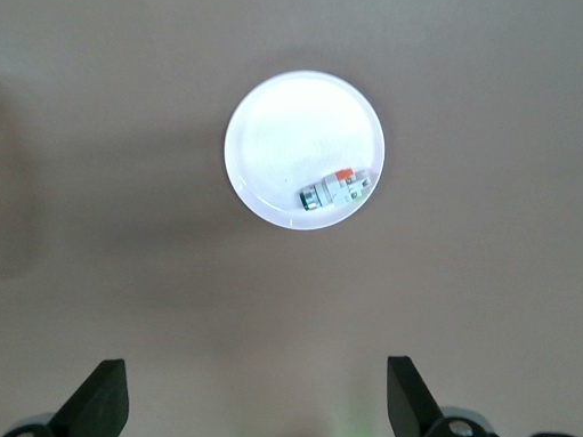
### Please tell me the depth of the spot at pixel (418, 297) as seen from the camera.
Close to 58.9 cm.

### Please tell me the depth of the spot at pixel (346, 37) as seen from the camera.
Close to 48.2 cm.

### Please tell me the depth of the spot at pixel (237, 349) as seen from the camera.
Close to 61.7 cm.

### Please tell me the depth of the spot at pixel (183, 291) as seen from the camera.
Close to 58.7 cm.

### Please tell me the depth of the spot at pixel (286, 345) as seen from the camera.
Close to 61.4 cm.

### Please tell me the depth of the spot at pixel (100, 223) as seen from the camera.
Close to 55.5 cm.

